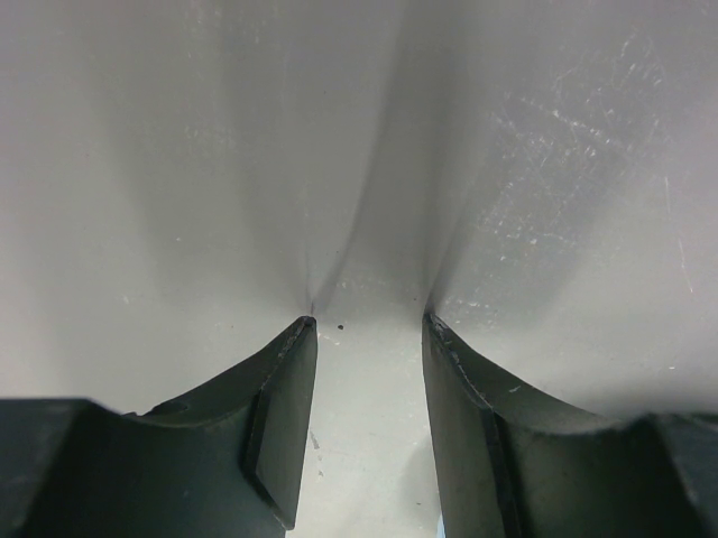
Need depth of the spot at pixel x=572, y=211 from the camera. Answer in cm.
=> 11.7 cm
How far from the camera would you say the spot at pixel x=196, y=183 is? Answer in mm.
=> 123 mm
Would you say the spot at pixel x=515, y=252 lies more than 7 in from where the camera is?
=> no
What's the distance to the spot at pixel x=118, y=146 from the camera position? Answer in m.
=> 0.118 m
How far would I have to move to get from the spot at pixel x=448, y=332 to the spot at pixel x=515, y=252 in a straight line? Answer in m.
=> 0.031 m
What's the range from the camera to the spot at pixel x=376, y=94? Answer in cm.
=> 10.2 cm
